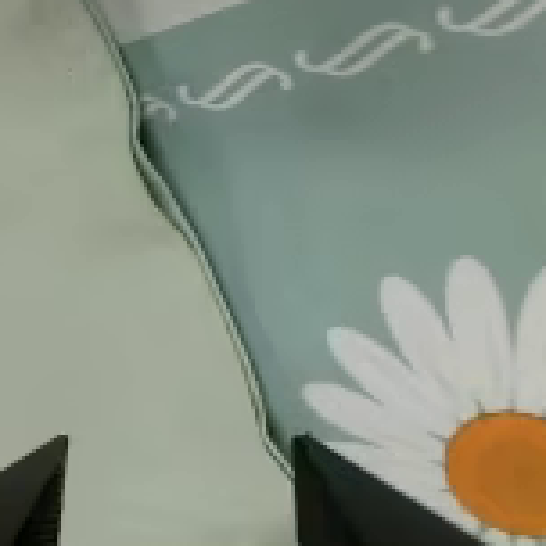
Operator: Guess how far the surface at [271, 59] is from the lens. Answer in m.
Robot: Approximately 0.221 m.
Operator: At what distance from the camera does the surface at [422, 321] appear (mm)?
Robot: Approximately 233 mm.
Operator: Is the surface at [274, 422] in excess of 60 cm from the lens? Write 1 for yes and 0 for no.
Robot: 0
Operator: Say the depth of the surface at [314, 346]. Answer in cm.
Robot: Approximately 25.0 cm.
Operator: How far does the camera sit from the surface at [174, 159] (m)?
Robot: Approximately 0.244 m.
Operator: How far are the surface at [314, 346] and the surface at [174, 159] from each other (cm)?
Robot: Approximately 7.0 cm.
